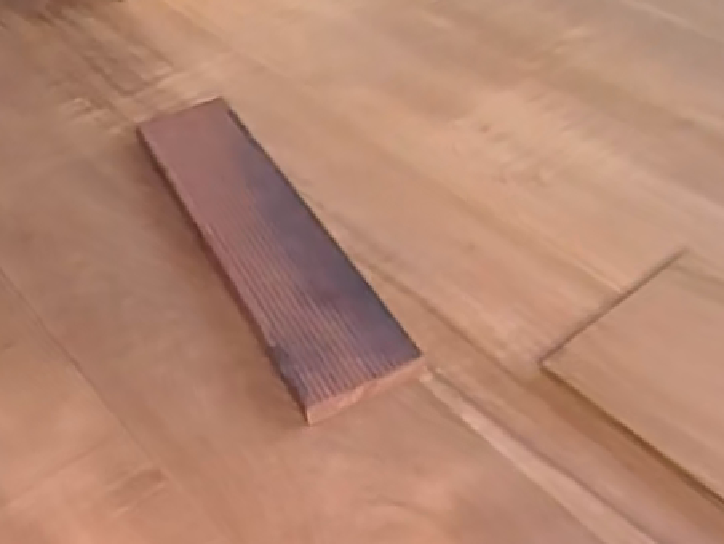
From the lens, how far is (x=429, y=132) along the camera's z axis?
2.791ft

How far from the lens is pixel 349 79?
3.041 ft

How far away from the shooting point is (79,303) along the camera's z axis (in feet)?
2.376

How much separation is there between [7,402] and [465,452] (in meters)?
0.321

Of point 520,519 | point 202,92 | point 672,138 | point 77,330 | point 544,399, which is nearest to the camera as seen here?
point 520,519

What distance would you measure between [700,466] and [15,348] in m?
0.484

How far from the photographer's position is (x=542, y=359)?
0.637 meters

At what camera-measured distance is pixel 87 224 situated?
79.1 centimetres

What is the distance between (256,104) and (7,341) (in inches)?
13.29

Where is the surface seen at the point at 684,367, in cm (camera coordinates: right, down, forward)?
(21.3, 6.3, 61.0)

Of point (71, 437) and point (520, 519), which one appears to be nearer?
point (520, 519)

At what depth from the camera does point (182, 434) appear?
0.628 meters

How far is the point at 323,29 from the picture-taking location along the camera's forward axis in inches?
39.46

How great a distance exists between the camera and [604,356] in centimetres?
62.9

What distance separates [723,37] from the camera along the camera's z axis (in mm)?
917

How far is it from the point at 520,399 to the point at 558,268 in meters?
0.128

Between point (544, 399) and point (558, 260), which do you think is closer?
point (544, 399)

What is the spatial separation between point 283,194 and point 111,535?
1.037 ft

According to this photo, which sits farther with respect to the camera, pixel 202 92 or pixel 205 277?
pixel 202 92

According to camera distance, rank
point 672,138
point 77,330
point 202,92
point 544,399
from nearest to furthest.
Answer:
point 544,399, point 77,330, point 672,138, point 202,92

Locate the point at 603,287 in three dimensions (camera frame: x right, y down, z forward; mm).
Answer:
(177, 11, 682)

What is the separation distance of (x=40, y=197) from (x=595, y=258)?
0.479 meters

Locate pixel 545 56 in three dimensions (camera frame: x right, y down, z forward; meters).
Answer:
(0.181, -0.212, 0.915)
